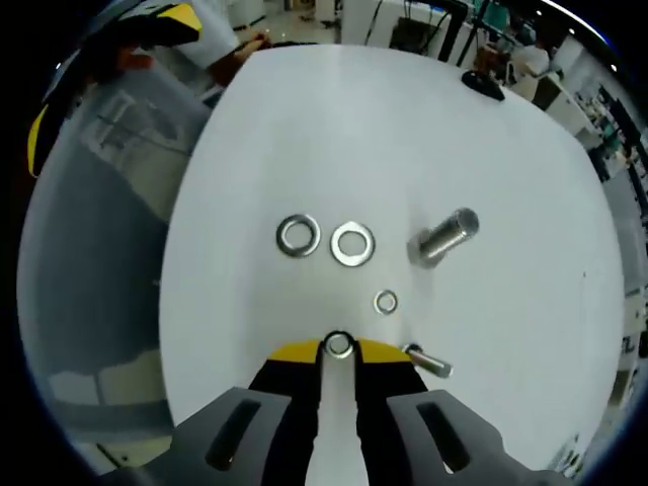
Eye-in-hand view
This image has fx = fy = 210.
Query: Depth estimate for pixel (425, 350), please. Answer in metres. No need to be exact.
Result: about 0.14 m
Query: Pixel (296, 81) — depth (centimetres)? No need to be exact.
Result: about 23 cm
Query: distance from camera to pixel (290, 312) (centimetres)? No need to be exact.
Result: about 15 cm
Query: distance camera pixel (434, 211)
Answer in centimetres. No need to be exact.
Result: about 17 cm
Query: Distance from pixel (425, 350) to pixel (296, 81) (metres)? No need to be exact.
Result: about 0.35 m
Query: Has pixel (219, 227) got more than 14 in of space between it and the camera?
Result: no
